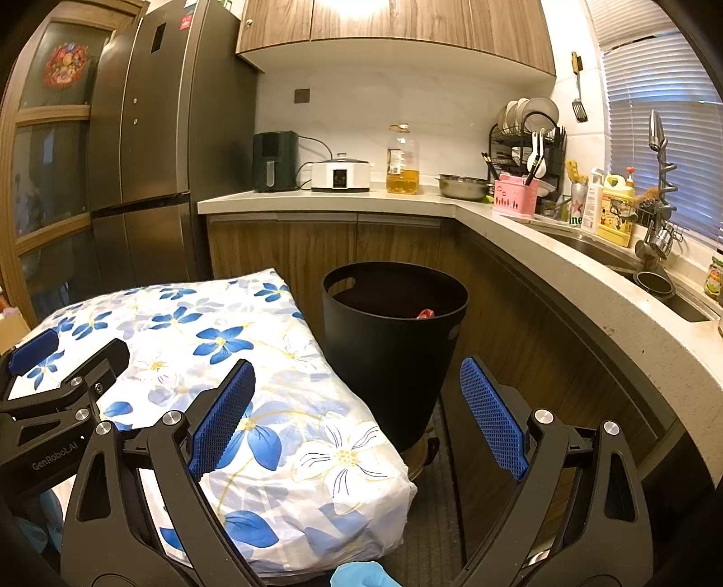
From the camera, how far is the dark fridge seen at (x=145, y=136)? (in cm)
70.3 cm
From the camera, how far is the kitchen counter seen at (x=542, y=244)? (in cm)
36.7 cm
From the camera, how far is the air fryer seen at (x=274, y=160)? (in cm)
115.1 cm
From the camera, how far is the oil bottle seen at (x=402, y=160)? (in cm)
115.1 cm
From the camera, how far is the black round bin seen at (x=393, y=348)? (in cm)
33.1 cm
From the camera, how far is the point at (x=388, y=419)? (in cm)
39.7 cm
